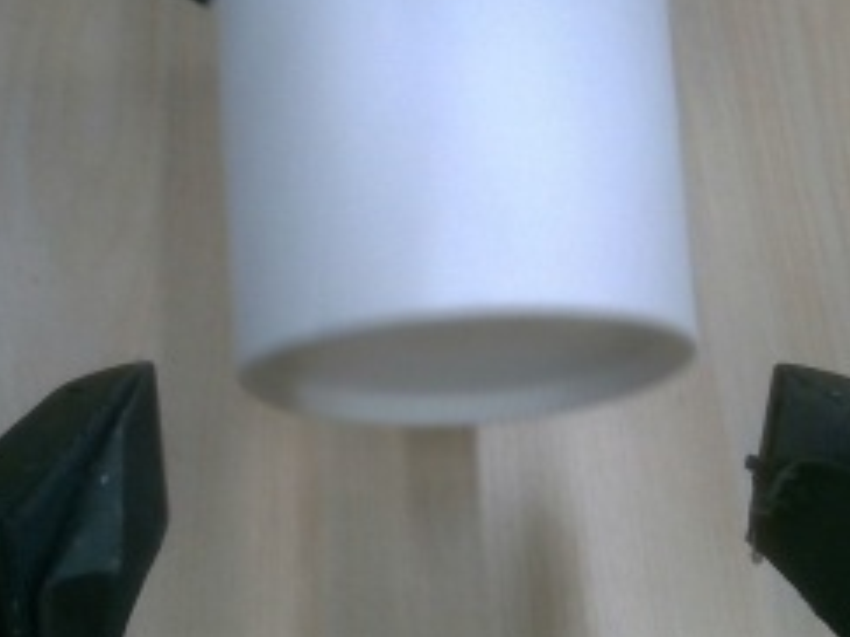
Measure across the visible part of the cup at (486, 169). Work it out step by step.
Actual size ≈ 5.2 cm
Edges: (229, 185), (679, 158)
Size in the image = √((679 − 229)² + (185 − 158)²) = 451 px
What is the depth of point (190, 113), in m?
0.164
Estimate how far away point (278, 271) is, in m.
0.081
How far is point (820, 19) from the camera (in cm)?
18.6
